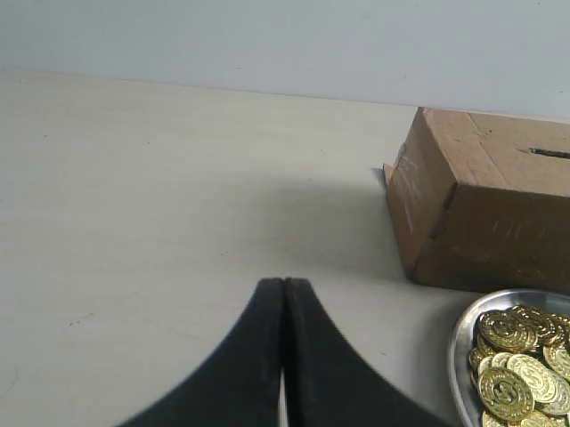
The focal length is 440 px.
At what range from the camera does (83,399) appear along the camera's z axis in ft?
0.854

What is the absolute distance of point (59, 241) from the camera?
0.364 metres

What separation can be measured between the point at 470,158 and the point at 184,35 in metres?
0.436

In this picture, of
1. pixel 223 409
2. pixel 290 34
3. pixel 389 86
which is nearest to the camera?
pixel 223 409

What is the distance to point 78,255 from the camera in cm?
35.3

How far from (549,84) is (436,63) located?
18.5cm

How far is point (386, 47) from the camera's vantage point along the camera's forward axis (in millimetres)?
635

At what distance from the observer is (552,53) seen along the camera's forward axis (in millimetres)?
648

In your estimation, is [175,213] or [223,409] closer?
[223,409]

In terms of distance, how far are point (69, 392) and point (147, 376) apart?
0.044 metres

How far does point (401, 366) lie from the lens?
0.303 m

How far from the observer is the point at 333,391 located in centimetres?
6.8

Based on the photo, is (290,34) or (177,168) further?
(290,34)

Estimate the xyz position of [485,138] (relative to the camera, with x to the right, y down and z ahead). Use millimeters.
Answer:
(172, -47, 375)

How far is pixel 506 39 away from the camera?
0.634 metres

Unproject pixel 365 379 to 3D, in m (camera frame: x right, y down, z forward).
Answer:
(0.013, 0.030, 0.072)

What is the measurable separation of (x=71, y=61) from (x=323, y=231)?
0.457 metres

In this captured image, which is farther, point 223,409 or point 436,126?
point 436,126

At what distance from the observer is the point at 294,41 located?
62.3 cm

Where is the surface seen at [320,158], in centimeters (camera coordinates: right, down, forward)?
(4.4, -4.2, 52.0)

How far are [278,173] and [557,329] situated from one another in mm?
288

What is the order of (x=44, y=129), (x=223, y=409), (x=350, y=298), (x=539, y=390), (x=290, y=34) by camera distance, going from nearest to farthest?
1. (x=223, y=409)
2. (x=539, y=390)
3. (x=350, y=298)
4. (x=44, y=129)
5. (x=290, y=34)

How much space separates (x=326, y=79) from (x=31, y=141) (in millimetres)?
400
